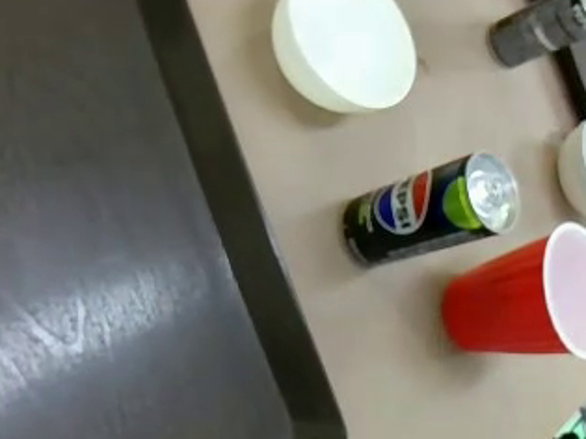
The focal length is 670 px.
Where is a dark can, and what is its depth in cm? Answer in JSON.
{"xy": [460, 201], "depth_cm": 39.1}
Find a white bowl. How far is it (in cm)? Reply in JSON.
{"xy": [343, 43], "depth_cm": 46.7}
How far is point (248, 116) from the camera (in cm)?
44.1
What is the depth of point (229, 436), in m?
0.389
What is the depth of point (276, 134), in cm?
45.5
